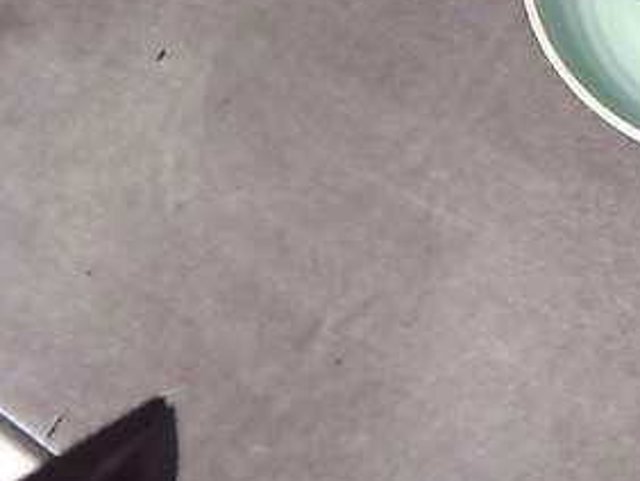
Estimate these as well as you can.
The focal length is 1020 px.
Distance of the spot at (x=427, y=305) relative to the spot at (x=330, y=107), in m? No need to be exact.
Roughly 0.09 meters.
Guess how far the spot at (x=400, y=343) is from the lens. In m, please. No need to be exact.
Roughly 0.36 meters.
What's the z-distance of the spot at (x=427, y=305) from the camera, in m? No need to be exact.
Roughly 0.36 meters.
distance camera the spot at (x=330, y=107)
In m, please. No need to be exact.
Roughly 0.40 meters.
